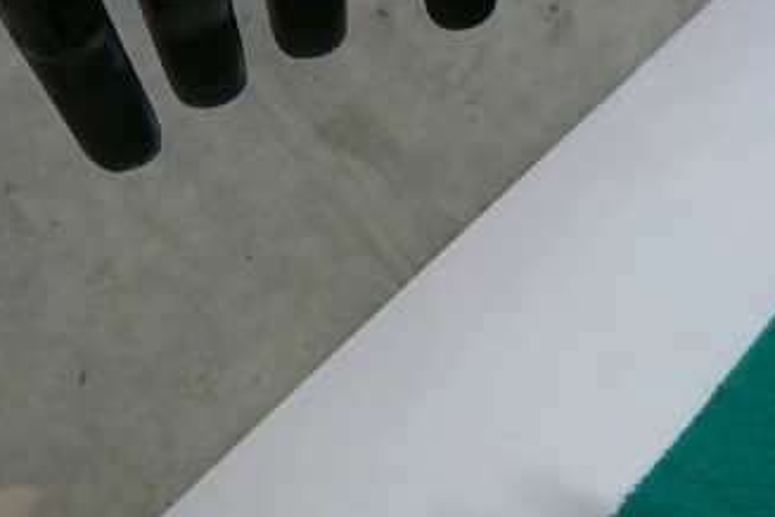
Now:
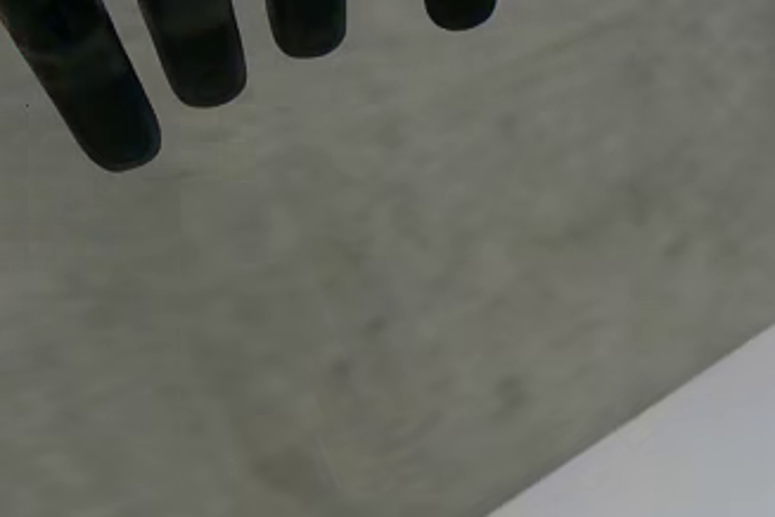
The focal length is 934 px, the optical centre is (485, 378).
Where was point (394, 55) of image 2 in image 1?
out of view
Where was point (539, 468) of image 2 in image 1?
[598, 91]
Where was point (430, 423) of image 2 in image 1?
[481, 59]
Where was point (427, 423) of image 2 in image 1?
[479, 59]
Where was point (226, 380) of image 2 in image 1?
[269, 43]
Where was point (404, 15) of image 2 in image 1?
out of view
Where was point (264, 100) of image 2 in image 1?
out of view
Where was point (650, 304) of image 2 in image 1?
out of view
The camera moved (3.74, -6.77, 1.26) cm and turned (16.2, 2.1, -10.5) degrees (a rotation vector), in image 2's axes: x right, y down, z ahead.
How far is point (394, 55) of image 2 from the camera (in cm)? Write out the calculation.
In image 1: out of view, so can't triangulate
Depth by eye: about 68.7 cm
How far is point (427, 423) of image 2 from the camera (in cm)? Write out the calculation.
In image 1: (479, 59)
Lens distortion: small
With the camera's turn undone = (479, 59) rotated by (-16.2, -2.1, 10.5) degrees = (478, 334)
Shift in y = 334 - 423 = -89 px
Pixels from centre = 334 - 378 = -44 px
Depth = (focal length * move down - pixels from centre * move ahead) / shift = (934 * (-6.77) - (-44) * 1.26) / (-89) = (-6323.18 - (-55.44)) / (-89) = -6267.74 / (-89) = 70.4 cm
